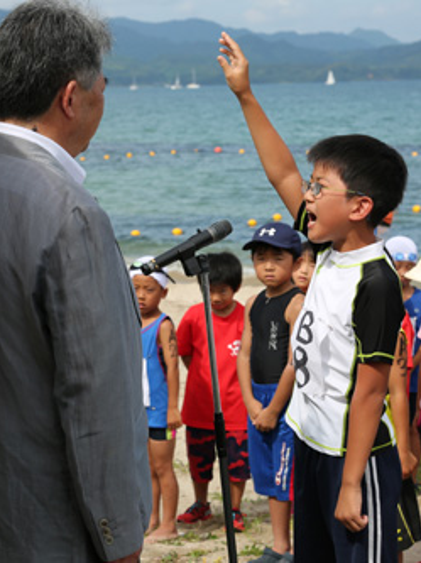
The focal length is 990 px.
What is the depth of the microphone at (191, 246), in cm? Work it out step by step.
Edges: (144, 273), (230, 223)
Physical size across the line of sight ~ 35.2 cm
Size in pixels = sqrt((230 - 144)**2 + (273 - 223)**2) = 99 px
Depth = focal length * physical size / size in pixels = 990 * 35.2 / 99 = 352.0 cm
